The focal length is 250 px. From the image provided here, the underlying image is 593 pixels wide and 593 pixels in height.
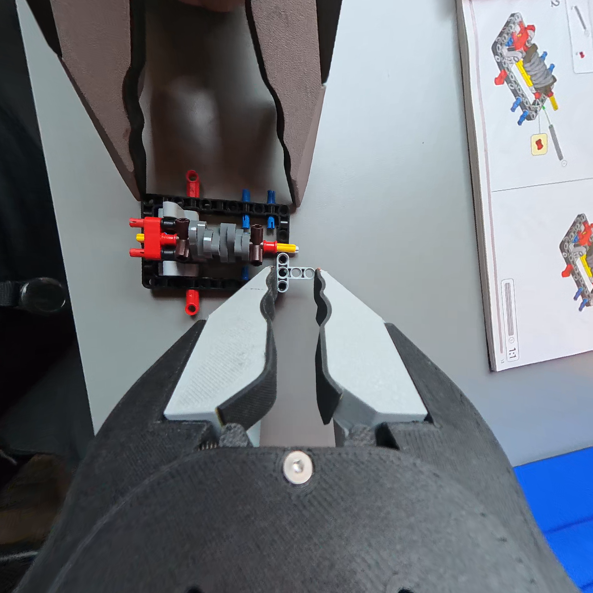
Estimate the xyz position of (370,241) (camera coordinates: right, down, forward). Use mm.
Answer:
(52, -39, 176)

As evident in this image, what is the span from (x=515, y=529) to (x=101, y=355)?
201 mm

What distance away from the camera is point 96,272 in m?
0.156

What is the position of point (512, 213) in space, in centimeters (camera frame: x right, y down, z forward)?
(15.9, -6.1, 18.3)

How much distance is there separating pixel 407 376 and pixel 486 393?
0.177 metres

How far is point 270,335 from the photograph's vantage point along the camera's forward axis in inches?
3.47

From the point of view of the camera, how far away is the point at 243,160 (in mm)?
162

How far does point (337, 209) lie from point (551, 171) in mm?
164

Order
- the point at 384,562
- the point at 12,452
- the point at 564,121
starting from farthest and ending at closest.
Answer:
1. the point at 12,452
2. the point at 564,121
3. the point at 384,562

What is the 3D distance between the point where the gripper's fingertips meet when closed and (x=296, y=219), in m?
0.041

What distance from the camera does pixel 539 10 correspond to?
0.173 metres

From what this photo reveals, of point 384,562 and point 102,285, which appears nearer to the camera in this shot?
point 384,562

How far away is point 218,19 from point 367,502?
0.797 feet

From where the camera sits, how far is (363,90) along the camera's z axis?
0.551 ft

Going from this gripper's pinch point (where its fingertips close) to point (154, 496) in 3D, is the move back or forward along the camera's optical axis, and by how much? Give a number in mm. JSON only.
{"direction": "back", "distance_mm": 107}

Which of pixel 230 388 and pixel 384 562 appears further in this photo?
pixel 230 388

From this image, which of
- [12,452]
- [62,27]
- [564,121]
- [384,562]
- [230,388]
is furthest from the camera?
[12,452]

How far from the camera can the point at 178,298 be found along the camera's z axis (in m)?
0.163

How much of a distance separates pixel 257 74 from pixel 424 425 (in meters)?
0.207

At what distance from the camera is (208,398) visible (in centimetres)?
6.7

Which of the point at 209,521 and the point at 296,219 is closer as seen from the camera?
the point at 209,521

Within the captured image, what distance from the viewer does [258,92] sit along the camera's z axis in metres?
0.160

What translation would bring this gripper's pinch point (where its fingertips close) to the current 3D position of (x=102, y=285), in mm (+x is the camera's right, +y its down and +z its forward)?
(-122, 7, 4)

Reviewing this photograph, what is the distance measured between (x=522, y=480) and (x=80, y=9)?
360 millimetres

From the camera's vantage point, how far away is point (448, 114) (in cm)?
17.6

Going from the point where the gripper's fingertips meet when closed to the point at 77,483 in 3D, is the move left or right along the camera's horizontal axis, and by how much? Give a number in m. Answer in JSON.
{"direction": "left", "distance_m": 0.044}

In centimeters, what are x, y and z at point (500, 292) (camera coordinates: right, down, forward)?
(15.3, -0.3, 18.7)
